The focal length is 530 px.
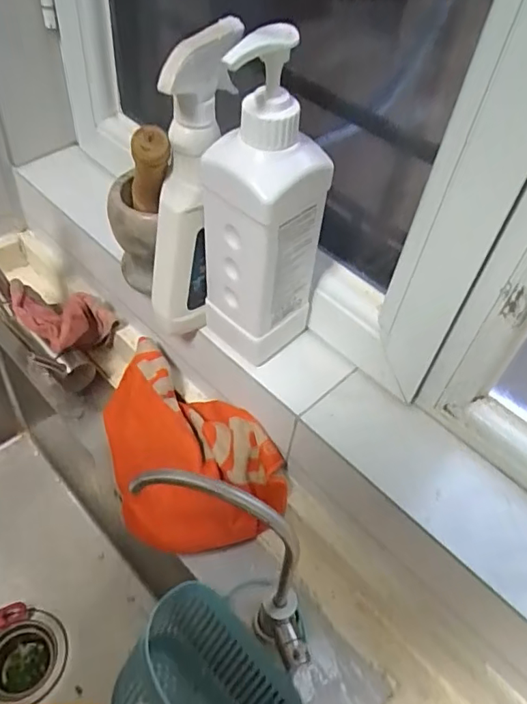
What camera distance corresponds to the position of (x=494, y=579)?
417 millimetres

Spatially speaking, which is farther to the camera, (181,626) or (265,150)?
(181,626)

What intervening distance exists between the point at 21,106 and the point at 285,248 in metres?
0.708

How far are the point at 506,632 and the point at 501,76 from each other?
1.446 ft

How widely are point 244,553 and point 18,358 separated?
15.24 inches

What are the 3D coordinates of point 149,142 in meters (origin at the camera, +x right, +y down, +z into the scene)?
(-0.087, -0.159, 0.403)

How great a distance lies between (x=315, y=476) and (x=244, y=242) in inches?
9.65

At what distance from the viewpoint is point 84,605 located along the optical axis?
2.333 feet

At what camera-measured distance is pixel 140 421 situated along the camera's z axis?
0.562 metres

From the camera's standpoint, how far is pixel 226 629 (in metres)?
0.511

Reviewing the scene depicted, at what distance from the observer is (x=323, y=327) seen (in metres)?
0.548

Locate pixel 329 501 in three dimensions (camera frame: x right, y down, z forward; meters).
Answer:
(0.065, 0.148, 0.525)

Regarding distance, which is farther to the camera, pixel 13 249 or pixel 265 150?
pixel 13 249

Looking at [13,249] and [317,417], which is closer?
[317,417]

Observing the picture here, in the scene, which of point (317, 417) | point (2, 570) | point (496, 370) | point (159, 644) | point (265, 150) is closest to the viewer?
point (265, 150)

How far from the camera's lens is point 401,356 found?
1.576ft

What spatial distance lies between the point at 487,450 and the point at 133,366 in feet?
1.247

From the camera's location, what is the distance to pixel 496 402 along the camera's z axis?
47.0 centimetres

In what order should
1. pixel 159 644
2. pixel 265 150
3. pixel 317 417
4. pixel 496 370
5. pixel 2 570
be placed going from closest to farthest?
pixel 265 150, pixel 496 370, pixel 317 417, pixel 159 644, pixel 2 570

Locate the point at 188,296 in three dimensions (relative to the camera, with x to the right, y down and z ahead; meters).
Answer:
(-0.073, -0.053, 0.511)

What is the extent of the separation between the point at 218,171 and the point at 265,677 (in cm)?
44.2

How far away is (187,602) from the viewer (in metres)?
0.531

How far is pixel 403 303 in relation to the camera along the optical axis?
1.467 ft
